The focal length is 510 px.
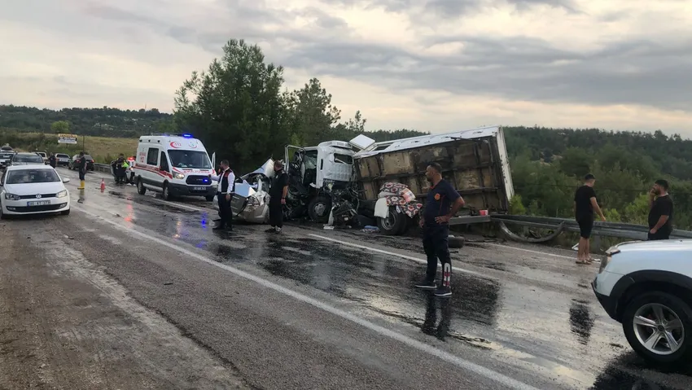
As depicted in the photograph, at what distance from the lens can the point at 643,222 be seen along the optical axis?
15.1 metres

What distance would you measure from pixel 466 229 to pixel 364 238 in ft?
12.0

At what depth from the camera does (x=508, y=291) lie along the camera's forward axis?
23.9ft

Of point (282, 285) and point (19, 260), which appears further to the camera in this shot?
point (19, 260)

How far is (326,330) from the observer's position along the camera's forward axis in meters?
5.15

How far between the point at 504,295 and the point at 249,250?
4925mm

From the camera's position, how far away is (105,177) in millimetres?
36094

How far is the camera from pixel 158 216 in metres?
14.8

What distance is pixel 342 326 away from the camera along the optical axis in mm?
5316

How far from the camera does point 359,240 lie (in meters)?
11.9

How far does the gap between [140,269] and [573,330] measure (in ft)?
19.8

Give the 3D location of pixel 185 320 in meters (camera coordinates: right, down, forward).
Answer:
(-1.70, 1.32, 5.39)

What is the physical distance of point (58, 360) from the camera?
14.1 feet

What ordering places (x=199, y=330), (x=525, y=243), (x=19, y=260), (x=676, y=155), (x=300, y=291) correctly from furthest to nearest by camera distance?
(x=676, y=155), (x=525, y=243), (x=19, y=260), (x=300, y=291), (x=199, y=330)

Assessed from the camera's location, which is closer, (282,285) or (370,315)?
(370,315)

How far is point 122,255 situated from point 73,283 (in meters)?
1.96

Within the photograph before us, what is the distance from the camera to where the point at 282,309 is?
19.2 feet

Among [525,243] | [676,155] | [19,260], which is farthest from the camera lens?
[676,155]

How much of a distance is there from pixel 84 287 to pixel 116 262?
5.06ft

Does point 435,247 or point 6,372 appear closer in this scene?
point 6,372

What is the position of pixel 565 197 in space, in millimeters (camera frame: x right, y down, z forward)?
(12063, 134, 28047)

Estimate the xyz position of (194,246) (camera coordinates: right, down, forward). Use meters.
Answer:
(-2.97, 1.00, 9.98)

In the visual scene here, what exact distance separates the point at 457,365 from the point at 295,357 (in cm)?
140
